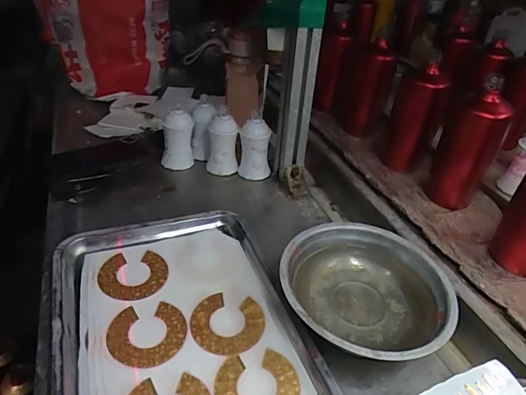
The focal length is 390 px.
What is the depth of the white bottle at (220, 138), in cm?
70.7
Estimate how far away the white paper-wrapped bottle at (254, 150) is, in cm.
69.6
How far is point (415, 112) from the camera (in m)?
0.66
